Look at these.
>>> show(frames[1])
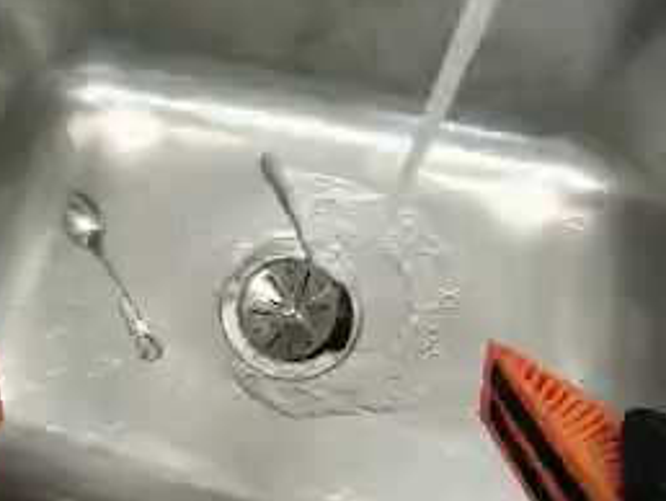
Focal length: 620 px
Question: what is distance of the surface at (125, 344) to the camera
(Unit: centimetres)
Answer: 46.8 centimetres

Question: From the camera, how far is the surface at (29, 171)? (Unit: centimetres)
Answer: 46.9 centimetres

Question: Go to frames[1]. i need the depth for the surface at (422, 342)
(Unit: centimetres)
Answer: 49.2 centimetres

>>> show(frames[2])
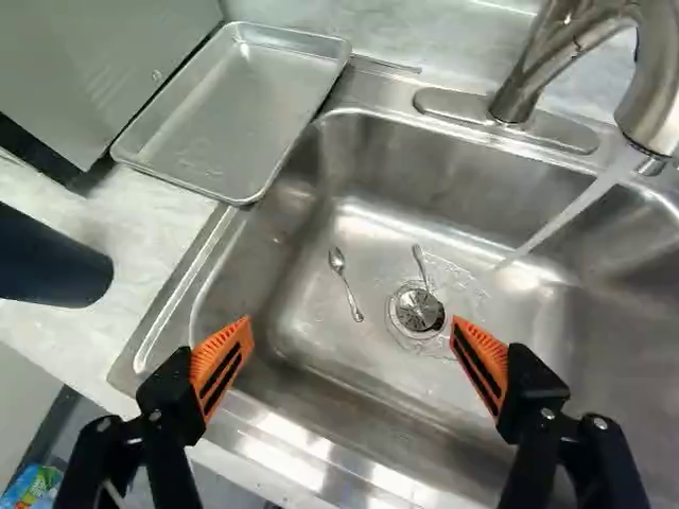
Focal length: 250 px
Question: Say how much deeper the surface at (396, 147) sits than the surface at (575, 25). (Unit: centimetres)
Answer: 18.8 centimetres

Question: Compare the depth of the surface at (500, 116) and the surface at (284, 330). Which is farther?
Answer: the surface at (284, 330)

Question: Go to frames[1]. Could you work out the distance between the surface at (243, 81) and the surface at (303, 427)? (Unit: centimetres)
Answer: 27.7 centimetres

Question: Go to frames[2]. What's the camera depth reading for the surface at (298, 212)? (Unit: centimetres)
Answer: 41.6 centimetres

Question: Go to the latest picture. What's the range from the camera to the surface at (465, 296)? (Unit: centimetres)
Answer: 48.2 centimetres

